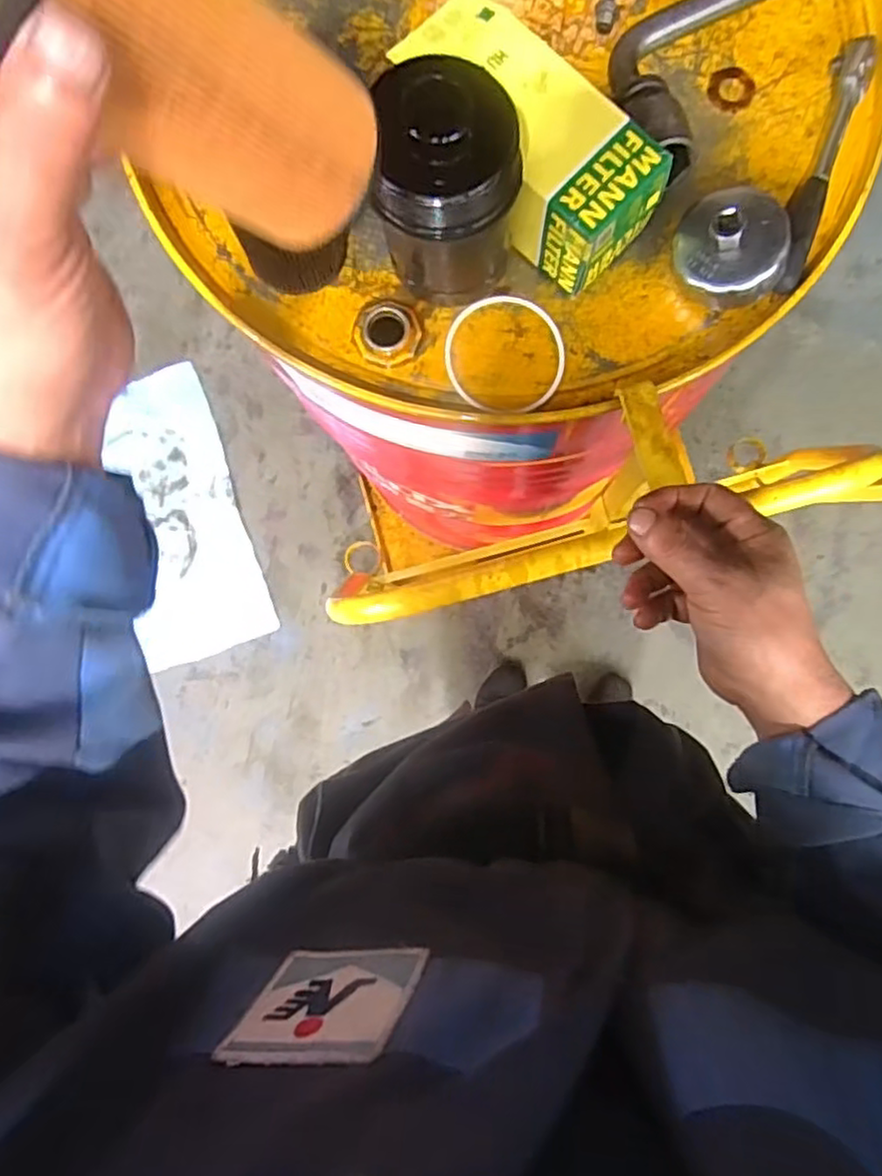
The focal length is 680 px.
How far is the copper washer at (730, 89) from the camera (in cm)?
51.1
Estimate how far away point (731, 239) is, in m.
0.446
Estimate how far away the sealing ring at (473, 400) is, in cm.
48.9
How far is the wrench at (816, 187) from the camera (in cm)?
48.9
